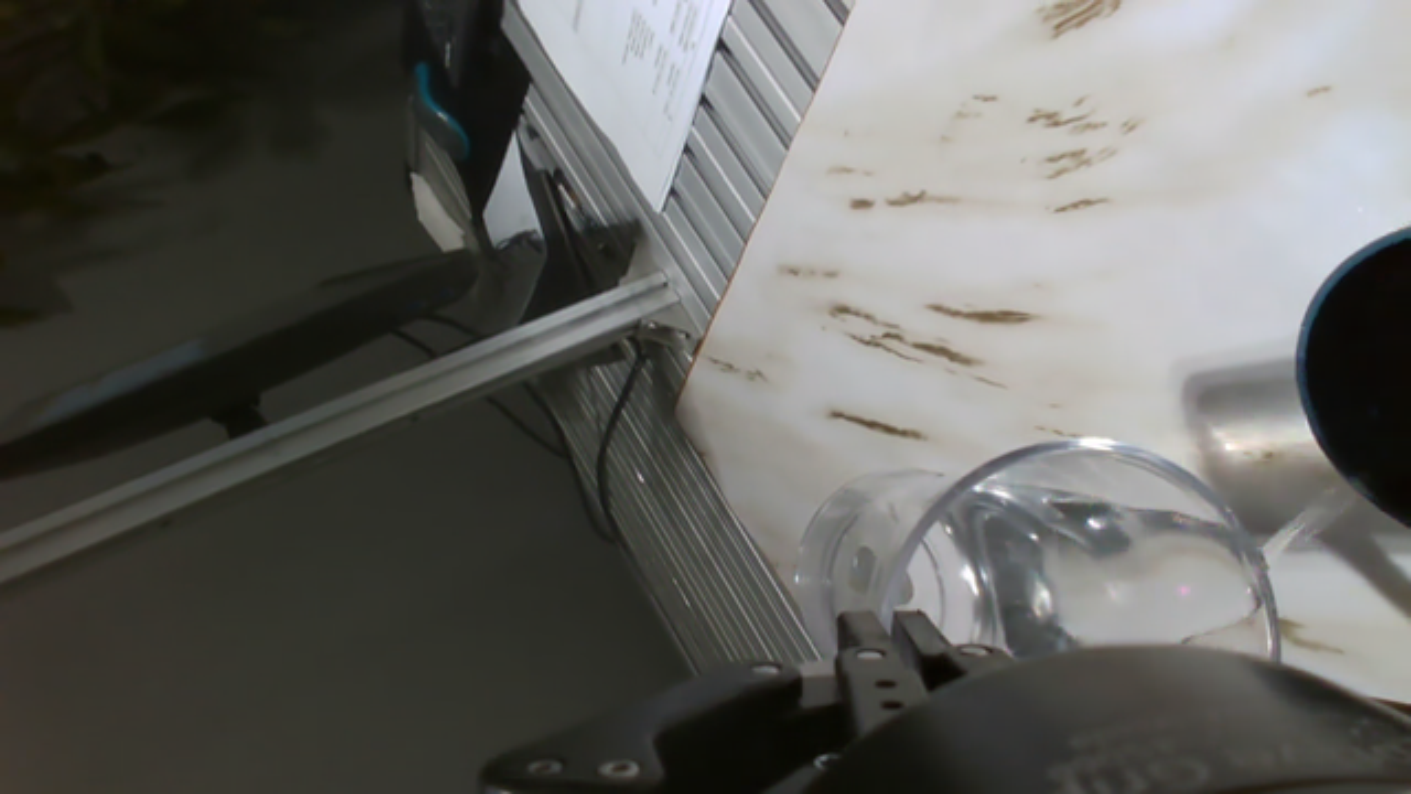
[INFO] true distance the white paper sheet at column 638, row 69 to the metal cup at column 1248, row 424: 451 millimetres
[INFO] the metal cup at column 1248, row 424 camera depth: 395 millimetres
